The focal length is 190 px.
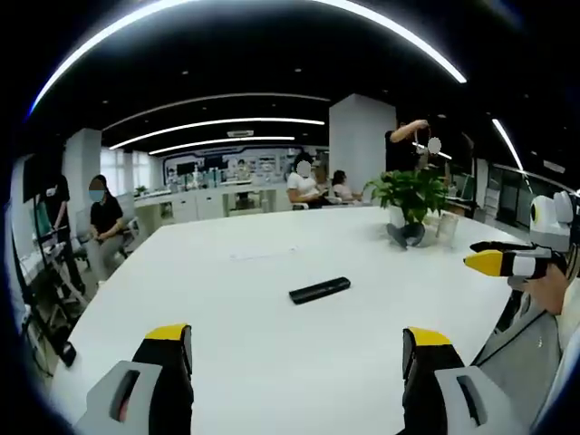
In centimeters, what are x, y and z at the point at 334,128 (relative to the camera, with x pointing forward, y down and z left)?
(305.0, -187.4, -62.8)

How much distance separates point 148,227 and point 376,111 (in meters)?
4.197

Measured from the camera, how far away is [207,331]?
29.2cm

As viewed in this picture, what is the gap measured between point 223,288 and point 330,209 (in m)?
0.934

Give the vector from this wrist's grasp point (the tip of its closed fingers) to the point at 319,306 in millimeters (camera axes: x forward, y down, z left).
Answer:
(251, 103, -43)

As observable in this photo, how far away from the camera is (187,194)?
2258 mm

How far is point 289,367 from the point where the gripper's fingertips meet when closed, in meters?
0.188

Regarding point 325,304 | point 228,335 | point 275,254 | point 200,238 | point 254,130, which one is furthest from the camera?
point 254,130

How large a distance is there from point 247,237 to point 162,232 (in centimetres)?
53.2

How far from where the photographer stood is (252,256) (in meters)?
0.600

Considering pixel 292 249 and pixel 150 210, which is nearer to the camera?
pixel 292 249

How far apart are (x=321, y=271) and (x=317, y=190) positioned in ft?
5.369

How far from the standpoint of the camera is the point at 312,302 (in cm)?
38.8

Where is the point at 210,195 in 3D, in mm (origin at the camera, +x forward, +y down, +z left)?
(2392, -509, 1219)

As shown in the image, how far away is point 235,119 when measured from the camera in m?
3.399

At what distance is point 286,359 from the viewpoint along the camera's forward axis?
0.251 metres

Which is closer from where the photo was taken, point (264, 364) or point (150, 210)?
point (264, 364)

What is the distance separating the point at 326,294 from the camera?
1.347 ft

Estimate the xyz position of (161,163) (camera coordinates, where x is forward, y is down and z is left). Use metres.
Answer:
(3.591, -1.694, 3.392)

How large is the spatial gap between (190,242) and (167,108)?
354.0cm

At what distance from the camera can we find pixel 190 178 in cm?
373.7

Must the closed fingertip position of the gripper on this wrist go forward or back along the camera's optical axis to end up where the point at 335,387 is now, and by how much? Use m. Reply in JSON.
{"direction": "forward", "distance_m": 0.073}

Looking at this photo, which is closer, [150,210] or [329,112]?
[150,210]

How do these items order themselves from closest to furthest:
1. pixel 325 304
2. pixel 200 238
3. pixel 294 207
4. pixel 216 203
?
pixel 325 304 < pixel 200 238 < pixel 294 207 < pixel 216 203

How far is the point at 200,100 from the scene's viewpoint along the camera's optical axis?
8.163ft

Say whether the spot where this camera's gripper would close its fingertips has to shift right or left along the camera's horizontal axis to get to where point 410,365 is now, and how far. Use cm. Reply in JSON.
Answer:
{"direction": "right", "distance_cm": 6.0}

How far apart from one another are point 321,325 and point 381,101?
3351mm
